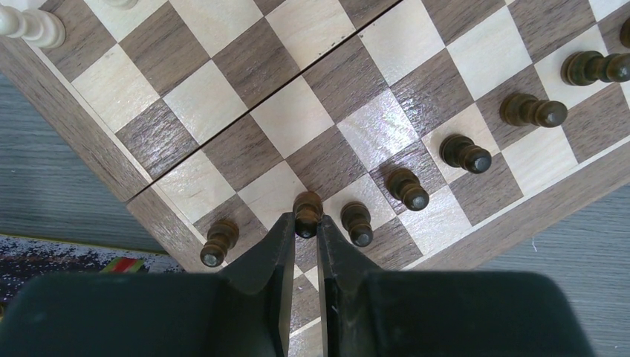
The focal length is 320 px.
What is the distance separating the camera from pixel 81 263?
0.605 feet

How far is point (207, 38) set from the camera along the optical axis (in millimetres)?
144

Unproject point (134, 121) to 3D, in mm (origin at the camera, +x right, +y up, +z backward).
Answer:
(-85, 29, -154)

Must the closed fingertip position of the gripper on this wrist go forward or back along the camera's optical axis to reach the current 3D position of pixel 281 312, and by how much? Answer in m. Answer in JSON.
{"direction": "back", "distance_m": 0.064}

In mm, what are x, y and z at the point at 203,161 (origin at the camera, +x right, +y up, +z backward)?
(-54, 11, -160)

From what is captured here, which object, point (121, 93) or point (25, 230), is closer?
point (121, 93)

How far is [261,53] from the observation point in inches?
5.74

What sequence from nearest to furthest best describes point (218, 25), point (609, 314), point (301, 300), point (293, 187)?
1. point (218, 25)
2. point (293, 187)
3. point (301, 300)
4. point (609, 314)

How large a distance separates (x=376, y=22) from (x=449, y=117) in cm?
5.7

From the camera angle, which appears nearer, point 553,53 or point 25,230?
point 553,53

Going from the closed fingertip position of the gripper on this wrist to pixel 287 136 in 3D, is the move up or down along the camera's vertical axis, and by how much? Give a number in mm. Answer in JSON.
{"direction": "up", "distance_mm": 40}

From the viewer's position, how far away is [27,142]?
18.2cm

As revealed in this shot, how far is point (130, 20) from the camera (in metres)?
0.141

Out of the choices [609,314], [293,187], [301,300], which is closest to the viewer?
[293,187]

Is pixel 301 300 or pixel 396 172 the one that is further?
pixel 301 300

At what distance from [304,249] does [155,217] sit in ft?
0.265

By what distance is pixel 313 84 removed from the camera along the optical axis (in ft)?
0.492

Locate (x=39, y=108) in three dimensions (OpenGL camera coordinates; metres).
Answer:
(-0.130, 0.035, -0.152)

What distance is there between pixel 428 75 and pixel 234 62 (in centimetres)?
9.0

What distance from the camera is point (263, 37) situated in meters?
0.144

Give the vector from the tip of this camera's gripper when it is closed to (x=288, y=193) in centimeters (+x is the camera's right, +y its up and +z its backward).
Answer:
(-0.9, 1.2, -1.7)

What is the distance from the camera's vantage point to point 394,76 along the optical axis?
149mm

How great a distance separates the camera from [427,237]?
0.576ft

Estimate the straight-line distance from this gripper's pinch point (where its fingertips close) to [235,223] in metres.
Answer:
0.043

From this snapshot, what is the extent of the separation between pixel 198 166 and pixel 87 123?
0.057 meters

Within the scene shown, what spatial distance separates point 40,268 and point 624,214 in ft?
1.144
